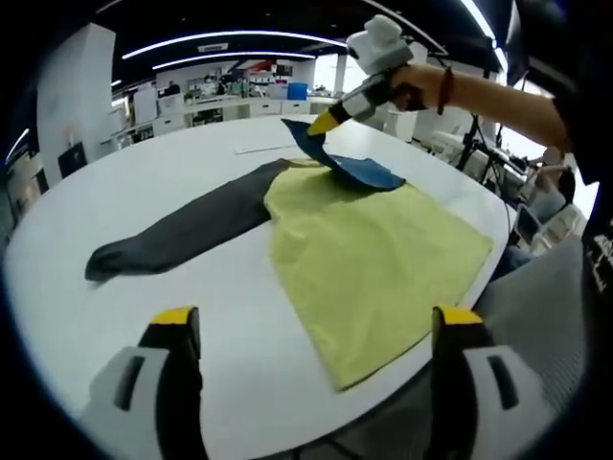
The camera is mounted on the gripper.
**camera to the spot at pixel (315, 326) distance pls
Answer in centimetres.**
17.0 centimetres

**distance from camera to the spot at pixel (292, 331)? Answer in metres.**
0.164 metres

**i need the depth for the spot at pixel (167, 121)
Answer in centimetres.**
156.1 centimetres

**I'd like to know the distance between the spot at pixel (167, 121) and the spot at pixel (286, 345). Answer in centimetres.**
246.2 centimetres

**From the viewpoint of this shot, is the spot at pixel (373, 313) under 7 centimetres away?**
no

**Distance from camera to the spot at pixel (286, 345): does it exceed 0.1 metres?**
yes

